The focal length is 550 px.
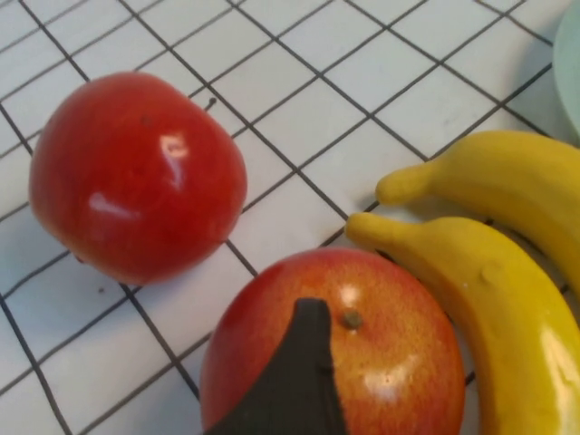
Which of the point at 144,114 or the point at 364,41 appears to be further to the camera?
the point at 364,41

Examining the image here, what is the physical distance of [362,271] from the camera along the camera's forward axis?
145mm

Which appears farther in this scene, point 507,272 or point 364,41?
point 364,41

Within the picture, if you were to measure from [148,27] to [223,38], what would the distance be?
0.164 feet

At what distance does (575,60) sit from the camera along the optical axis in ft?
0.889

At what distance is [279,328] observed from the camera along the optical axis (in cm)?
13.5

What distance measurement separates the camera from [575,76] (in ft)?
0.872

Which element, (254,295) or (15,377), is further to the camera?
(15,377)

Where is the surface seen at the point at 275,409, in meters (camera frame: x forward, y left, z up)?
(0.075, 0.001, -0.025)

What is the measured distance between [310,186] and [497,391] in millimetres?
130

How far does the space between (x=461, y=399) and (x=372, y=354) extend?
0.028 m

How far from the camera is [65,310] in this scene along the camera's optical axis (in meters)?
0.249

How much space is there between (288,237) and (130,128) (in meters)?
0.091

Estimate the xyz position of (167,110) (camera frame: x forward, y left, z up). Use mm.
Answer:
(196, 43, 41)

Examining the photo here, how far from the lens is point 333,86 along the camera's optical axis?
291 millimetres

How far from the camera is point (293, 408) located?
0.075 m

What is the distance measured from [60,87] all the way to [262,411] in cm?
29.6

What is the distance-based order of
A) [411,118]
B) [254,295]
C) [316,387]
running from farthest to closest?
[411,118], [254,295], [316,387]

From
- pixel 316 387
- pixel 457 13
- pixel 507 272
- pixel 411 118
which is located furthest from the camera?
pixel 457 13

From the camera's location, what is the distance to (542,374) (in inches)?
6.23

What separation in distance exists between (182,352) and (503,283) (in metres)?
0.130

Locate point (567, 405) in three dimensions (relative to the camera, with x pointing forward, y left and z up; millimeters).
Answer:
(153, -78, -50)

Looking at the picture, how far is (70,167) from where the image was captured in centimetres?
18.9
